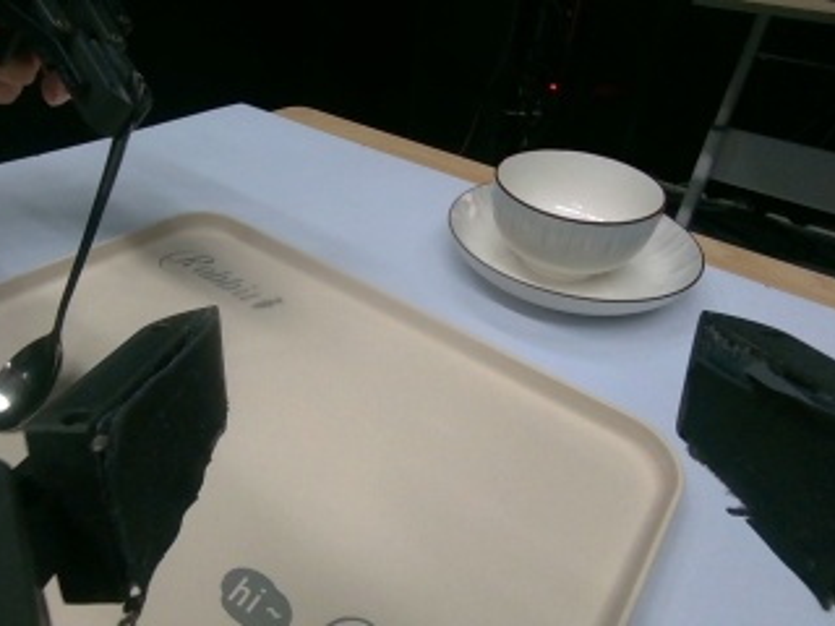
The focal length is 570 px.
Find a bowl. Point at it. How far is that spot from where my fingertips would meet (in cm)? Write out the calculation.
Where the fingertips would meet: at (440, 345), depth ≈ 11.2 cm
Bowl: at (606, 202), depth ≈ 41.0 cm
Ahead = object depth - fingertip depth = 41.0 - 11.2 = 29.8 cm
Right of the fingertips ≈ 14.4 cm
Down from the fingertips ≈ -8.7 cm
Distance = √(ahead² + right² + down²) = √(29.8² + 14.4² + (-8.7)²) = 34.2 cm
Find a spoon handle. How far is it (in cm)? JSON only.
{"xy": [118, 147], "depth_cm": 27.5}
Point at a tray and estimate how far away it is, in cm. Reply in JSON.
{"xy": [437, 491], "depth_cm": 25.8}
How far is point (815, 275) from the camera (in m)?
0.487
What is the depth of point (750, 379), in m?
0.075
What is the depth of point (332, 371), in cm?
31.9
